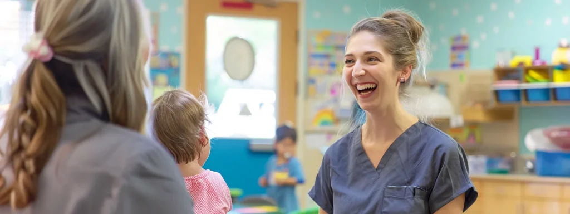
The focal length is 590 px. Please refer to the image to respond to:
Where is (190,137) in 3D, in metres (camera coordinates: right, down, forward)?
(-0.24, 0.08, 1.51)

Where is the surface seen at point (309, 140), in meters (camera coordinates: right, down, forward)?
(0.24, 0.33, 5.74)

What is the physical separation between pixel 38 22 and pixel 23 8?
426 centimetres

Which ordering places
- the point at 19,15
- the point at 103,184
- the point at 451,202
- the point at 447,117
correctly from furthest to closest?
the point at 447,117, the point at 19,15, the point at 451,202, the point at 103,184

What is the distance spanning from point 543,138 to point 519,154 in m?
0.58

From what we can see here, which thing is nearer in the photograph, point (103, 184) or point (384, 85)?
point (103, 184)

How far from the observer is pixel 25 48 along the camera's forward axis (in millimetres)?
813

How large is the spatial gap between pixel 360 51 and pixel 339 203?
17.4 inches

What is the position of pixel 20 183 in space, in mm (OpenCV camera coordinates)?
(-349, 101, 783)

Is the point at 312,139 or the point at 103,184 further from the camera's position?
the point at 312,139

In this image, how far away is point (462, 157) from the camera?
1.62 m

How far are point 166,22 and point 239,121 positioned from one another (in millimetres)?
1098

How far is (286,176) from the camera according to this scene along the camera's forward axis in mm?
4312

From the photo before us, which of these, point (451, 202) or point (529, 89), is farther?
point (529, 89)

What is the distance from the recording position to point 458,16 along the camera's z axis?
589cm

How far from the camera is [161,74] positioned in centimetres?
523

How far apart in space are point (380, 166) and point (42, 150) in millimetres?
1092

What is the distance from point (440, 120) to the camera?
5641 mm

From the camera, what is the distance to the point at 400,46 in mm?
1707

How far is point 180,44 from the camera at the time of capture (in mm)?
5305

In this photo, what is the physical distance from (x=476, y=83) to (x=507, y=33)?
1.77ft

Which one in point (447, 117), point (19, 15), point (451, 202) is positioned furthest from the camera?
point (447, 117)

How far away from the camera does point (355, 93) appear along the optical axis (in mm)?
1712
